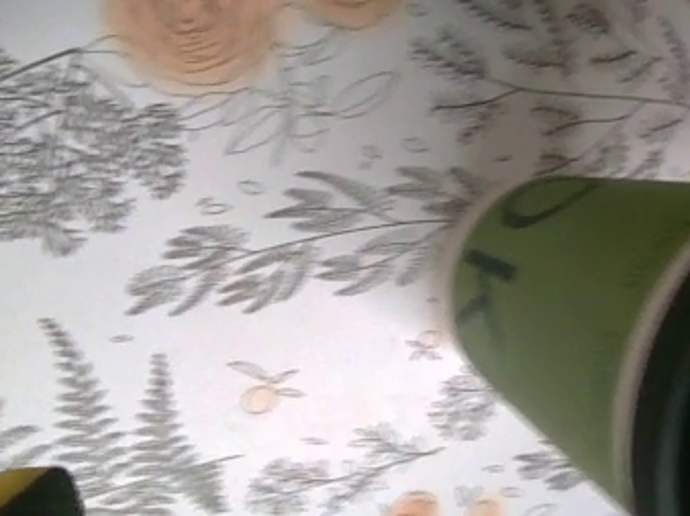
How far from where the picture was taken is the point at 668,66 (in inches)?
9.75

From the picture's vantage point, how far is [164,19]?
0.627ft

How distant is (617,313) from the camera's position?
0.149 m

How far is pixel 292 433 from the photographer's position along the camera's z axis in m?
0.227

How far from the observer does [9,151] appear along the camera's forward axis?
0.186 metres

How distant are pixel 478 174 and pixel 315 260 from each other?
55 millimetres

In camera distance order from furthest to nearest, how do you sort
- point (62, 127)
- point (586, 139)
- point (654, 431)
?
1. point (586, 139)
2. point (62, 127)
3. point (654, 431)

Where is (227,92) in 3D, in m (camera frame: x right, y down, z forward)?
(-0.029, -0.041, 0.200)

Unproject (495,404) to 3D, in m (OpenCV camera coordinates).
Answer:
(0.048, 0.046, 0.251)

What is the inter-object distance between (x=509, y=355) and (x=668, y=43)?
0.126 metres

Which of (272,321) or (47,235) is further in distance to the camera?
(272,321)

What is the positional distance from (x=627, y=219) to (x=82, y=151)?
12.6cm

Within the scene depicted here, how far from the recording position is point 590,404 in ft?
0.502

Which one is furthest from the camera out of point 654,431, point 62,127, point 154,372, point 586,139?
point 586,139

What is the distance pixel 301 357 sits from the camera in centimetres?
22.3

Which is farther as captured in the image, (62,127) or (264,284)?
(264,284)

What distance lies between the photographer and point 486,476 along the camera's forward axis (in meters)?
0.256

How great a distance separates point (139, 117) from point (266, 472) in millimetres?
102

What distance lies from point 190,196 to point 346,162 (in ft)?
0.138

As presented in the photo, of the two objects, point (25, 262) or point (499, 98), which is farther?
point (499, 98)

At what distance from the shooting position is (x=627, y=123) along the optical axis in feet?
0.809

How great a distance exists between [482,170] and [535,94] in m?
0.028

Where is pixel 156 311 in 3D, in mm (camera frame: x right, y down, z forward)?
(-47, 13, 206)
